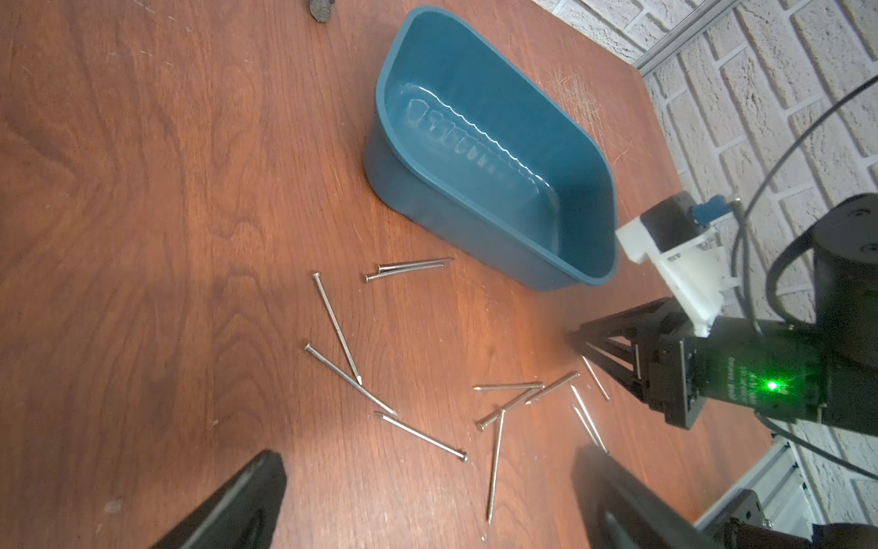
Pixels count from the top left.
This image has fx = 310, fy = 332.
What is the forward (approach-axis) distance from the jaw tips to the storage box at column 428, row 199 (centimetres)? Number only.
16
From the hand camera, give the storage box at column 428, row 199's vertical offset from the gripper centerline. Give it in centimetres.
up 4
